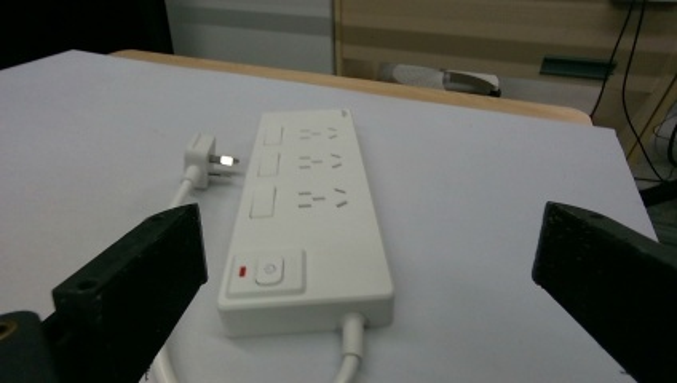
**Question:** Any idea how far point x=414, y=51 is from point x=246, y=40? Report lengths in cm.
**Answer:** Roughly 78.8 centimetres

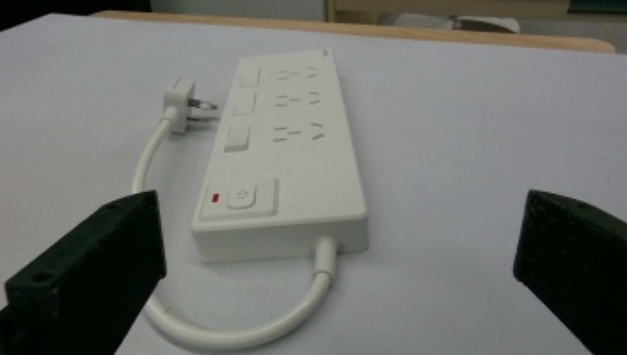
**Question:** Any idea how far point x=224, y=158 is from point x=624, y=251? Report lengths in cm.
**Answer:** Roughly 18.9 centimetres

